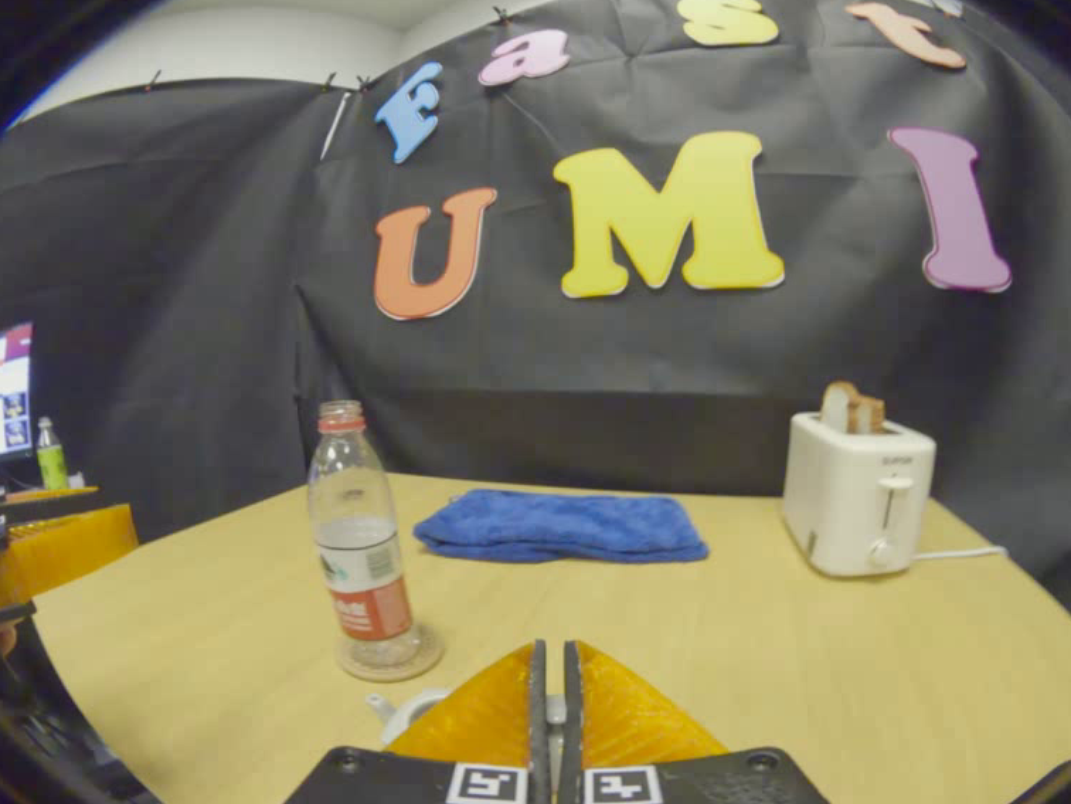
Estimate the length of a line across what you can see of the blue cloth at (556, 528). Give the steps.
Physical size ≈ 34.9 cm
Opposite edges: (420, 522), (697, 535)
Size in the image = sqrt((697 - 420)^2 + (535 - 522)^2) = 277 px
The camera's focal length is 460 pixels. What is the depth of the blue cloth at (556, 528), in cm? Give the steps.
Distance from the camera = focal length * physical size / size in the image = 460 * 34.9 / 277 = 58.0 cm
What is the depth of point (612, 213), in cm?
67.5
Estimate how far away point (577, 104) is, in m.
0.67
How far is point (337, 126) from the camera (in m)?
0.96
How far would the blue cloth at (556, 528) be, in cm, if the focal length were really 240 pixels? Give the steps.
Distance from the camera = focal length * physical size / size in the image = 240 * 34.9 / 277 = 30.2 cm
